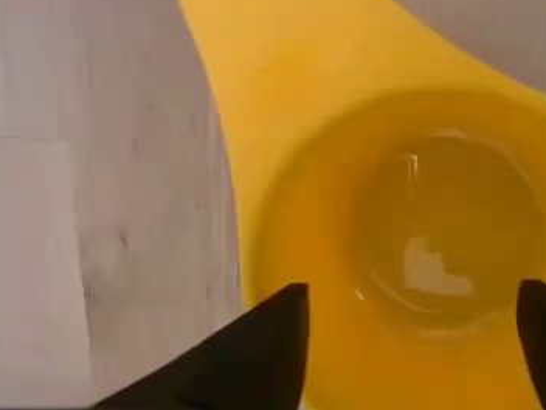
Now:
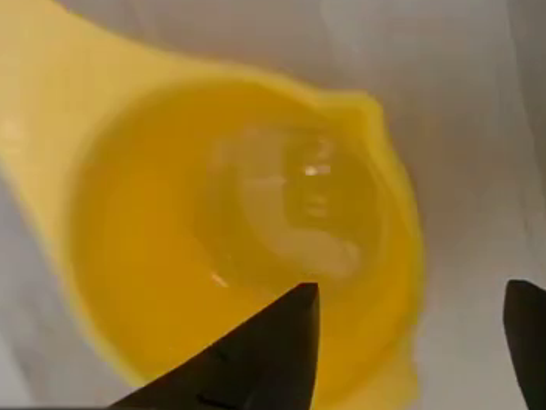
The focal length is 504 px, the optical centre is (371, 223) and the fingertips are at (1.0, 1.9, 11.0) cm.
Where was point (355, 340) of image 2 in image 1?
[486, 399]
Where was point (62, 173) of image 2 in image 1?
[282, 146]
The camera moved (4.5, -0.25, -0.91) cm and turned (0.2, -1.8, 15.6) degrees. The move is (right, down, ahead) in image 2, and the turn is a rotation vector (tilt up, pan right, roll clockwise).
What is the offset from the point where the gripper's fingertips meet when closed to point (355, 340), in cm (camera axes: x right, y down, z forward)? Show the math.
Same point in image 1: (486, 399)
Lens distortion: small
Corrected for the turn = (486, 399) rotated by (-0.2, 1.8, -15.6) degrees = (547, 363)
Parallax in x = 547 − 355 = 192 px
Pixels from centre = 547 − 371 = 176 px
Depth = (focal length × move right − pixels from centre × move ahead) / parallax = (504 × 4.5 − 176 × (-0.91)) / 192 = (2268 − (-160.16)) / 192 = 2428.16 / 192 = 12.6 cm
Right of the camera = (x − centre x) × depth / focal length = (355 − 371) × 12.6 / 504 = -0.4 cm
Down from the camera = (y − centre y) × depth / focal length = (340 − 223) × 12.6 / 504 = 2.9 cm
From the fingertips = (right, down, depth) − fingertips = (-0.4, 2.9, 12.6) − (1.0, 1.9, 11.0) = (-1.4, 1.0, 1.6) cm
If I closed now, would that point be between the fingertips? maybe
